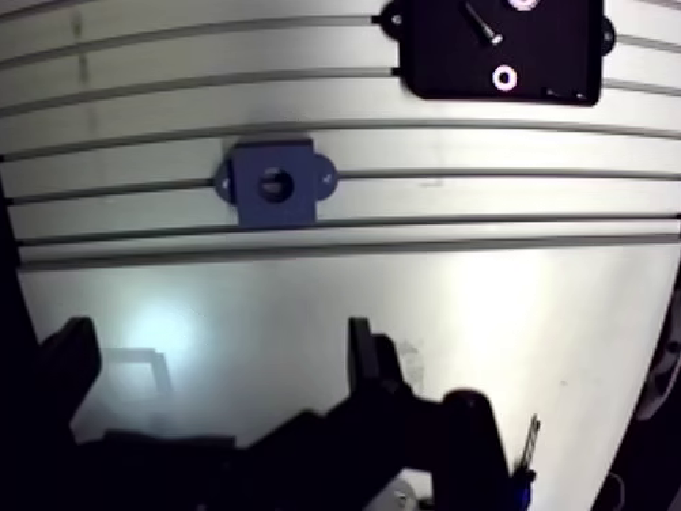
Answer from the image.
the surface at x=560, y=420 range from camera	64.4 centimetres
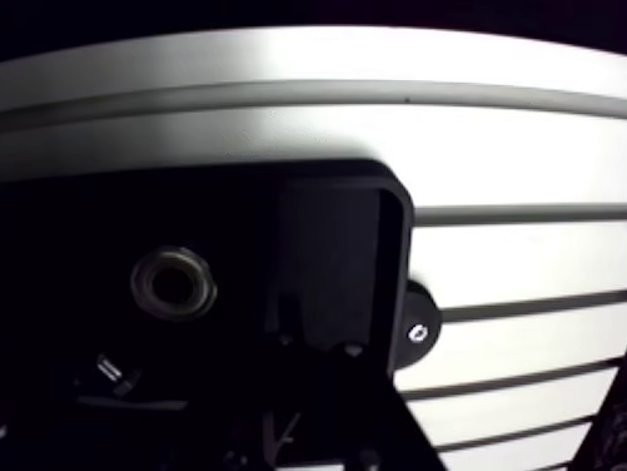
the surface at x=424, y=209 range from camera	19.4 centimetres
